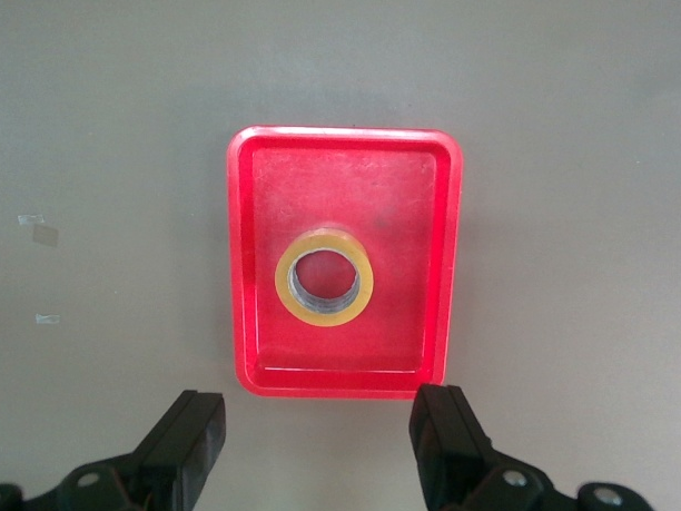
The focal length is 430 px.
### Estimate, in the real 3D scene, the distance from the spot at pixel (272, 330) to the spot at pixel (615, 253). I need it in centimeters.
Estimated: 44.6 cm.

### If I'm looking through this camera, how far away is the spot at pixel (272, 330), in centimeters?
Close to 56.2 cm.

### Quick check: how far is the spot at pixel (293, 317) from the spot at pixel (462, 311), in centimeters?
Somewhere around 21.8 cm.

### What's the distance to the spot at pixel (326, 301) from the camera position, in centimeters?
The depth is 54.3 cm.

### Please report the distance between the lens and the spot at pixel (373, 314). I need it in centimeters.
Somewhere near 55.4 cm.

